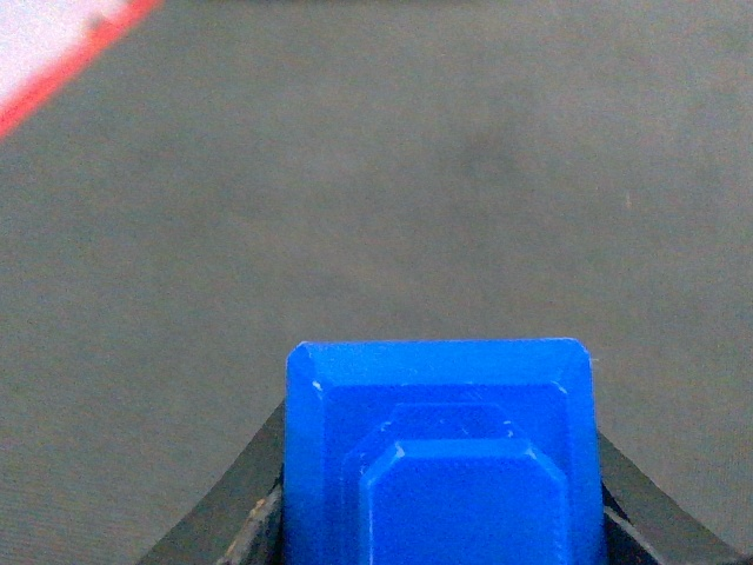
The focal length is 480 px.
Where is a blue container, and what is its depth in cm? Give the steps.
Location: (435, 452)
Edge pixels: (286, 452), (597, 452)
Size in pixels = 597 − 286 = 311 px
Actual size ≈ 4.4 cm
Depth = focal length × actual size ÷ size in pixels = 480 × 4.4 ÷ 311 = 6.8 cm
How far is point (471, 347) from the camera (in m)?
0.074
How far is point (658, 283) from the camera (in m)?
0.335
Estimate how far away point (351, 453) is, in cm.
6.6
